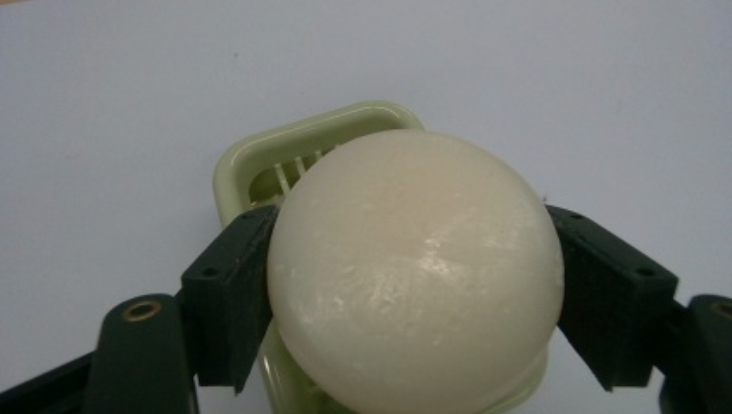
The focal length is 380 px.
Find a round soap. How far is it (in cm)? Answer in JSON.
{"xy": [415, 271], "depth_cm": 6.4}
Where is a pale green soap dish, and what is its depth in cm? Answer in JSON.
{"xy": [268, 159], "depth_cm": 14.9}
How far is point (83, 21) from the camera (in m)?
0.223
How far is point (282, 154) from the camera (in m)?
0.150
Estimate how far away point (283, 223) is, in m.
0.077
